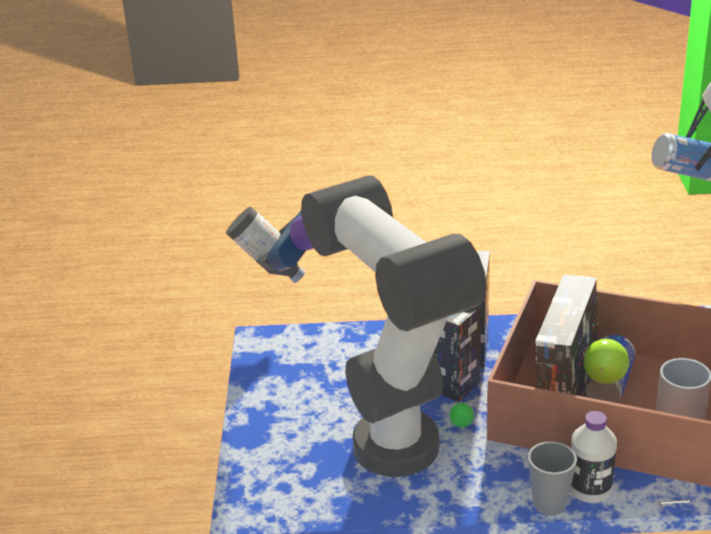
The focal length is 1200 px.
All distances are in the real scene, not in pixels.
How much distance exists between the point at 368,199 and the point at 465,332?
27.0 cm

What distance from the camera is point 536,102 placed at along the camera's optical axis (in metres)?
4.747

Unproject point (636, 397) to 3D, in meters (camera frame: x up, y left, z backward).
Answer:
(-0.217, -0.469, -1.992)

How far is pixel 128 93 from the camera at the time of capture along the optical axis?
16.407ft

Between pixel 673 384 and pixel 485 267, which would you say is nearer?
pixel 673 384

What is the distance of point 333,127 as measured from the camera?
4.641 meters

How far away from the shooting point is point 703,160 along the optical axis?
6.894 ft

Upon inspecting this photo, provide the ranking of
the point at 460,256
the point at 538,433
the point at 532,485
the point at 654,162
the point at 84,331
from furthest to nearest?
1. the point at 84,331
2. the point at 654,162
3. the point at 538,433
4. the point at 532,485
5. the point at 460,256

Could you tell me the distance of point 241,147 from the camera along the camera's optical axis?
453.5 cm

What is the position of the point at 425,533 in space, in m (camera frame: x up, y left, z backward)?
(-0.394, -0.103, -1.771)

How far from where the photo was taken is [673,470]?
1.820 meters

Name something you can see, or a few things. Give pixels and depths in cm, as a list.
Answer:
- mug (683, 388): 184.1 cm

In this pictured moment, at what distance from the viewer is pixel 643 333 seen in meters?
2.063

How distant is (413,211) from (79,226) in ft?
3.745

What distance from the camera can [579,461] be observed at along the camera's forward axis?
1.762m

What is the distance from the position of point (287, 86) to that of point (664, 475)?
11.212 ft

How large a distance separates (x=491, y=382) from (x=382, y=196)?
339mm

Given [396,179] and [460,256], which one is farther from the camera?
[396,179]
